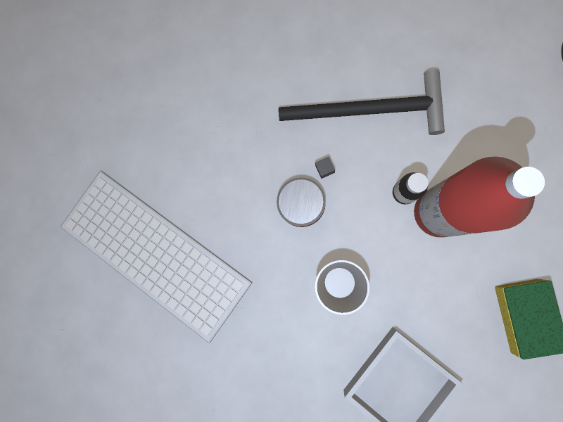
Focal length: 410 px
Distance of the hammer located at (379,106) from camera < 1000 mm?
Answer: Yes.
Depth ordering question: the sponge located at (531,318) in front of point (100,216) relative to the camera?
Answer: Yes.
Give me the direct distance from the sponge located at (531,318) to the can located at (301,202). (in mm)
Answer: 408 mm.
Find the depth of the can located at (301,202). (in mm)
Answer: 701 mm.
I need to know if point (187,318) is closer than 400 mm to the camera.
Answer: No.
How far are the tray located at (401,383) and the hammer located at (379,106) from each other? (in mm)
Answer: 477 mm.
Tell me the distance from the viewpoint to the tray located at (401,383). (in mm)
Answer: 685 mm.
